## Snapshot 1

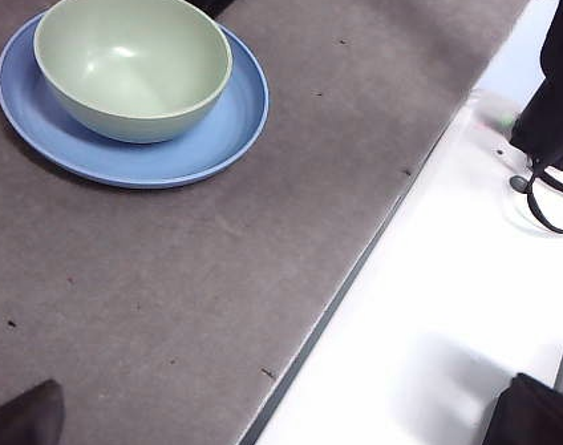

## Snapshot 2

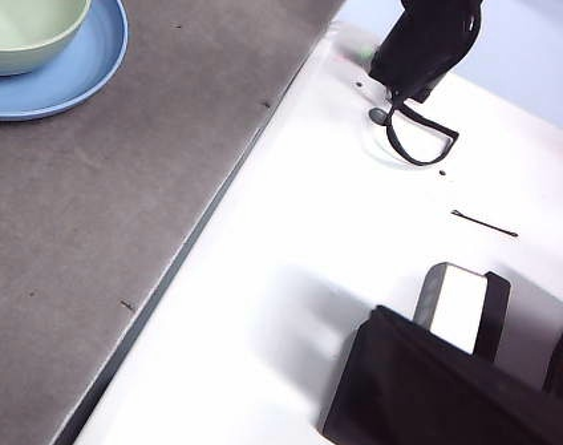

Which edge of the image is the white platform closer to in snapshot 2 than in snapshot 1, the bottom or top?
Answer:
top
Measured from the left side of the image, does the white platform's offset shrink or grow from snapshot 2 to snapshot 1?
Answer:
grow
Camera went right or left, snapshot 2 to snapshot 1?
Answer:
left
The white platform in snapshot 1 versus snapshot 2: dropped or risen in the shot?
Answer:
dropped
